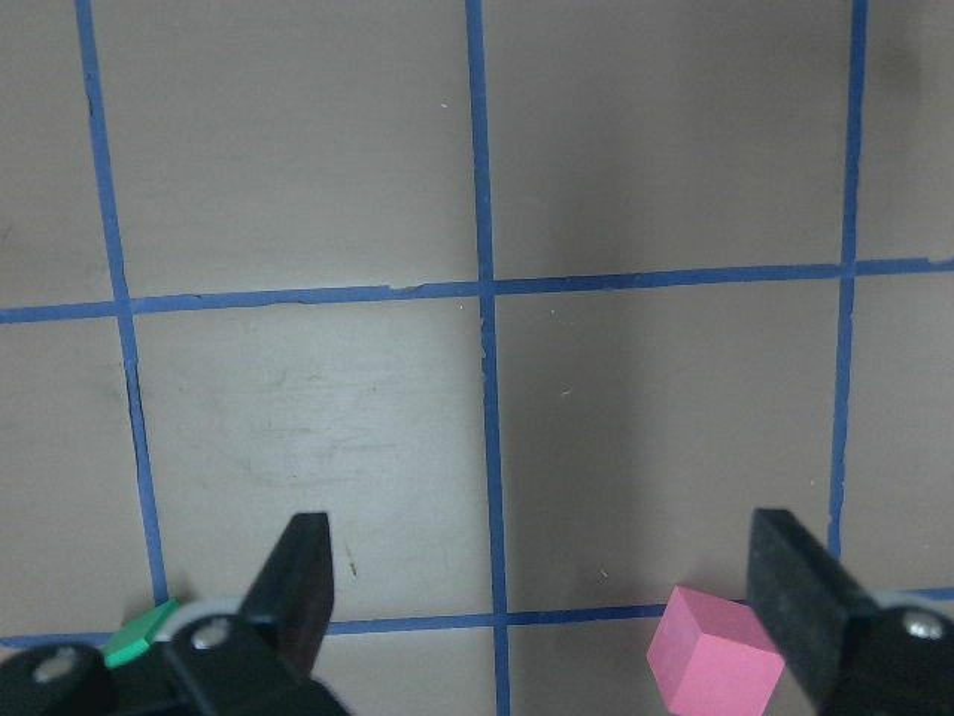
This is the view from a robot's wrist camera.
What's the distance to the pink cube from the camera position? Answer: 45 cm.
